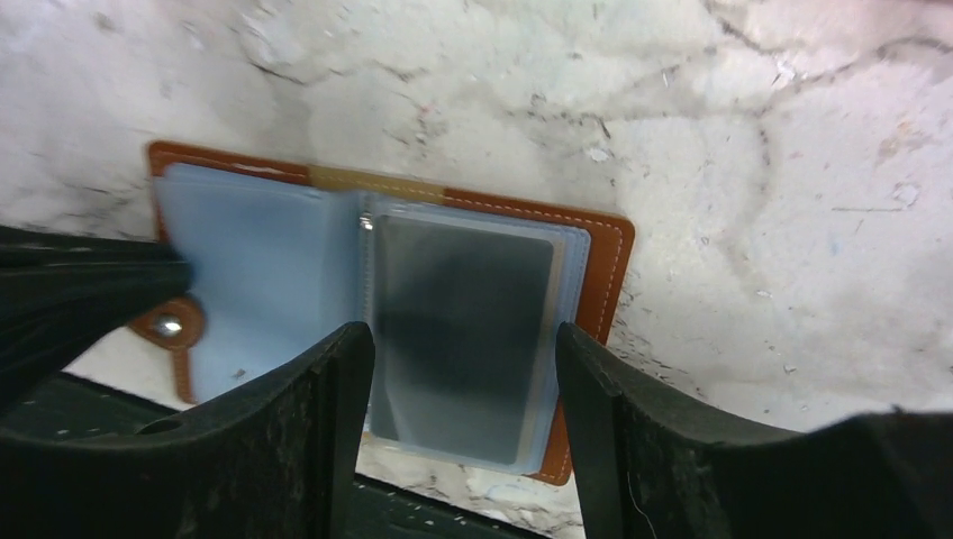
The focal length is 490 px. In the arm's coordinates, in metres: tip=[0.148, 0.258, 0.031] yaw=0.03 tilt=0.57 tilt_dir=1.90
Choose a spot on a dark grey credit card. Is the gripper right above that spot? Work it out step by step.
Dark grey credit card: at (461, 320)
Going straight down, the gripper lands at: (468, 322)
Error right in the picture ≈ -0.003 m
Error up in the picture ≈ 0.000 m
Picture right, in the arm's axes = (cos(yaw), sin(yaw)) = (cos(0.03), sin(0.03)) = (1.000, 0.030)
Picture up, in the arm's axes = (-sin(yaw), cos(yaw)) = (-0.030, 1.000)
Move = error right × picture right + error up × picture up = -0.003 × (1.000, 0.030) + 0.000 × (-0.030, 1.000) = (-0.003, 0.000) m
Goal = tip + move = (0.148, 0.258) + (-0.003, 0.000) = (0.145, 0.258) m
Distance to move = √((-0.003)² + 0.000²) = 0.003 m
Lined up (within 0.02 m)? 0.003 < 0.02, so yes
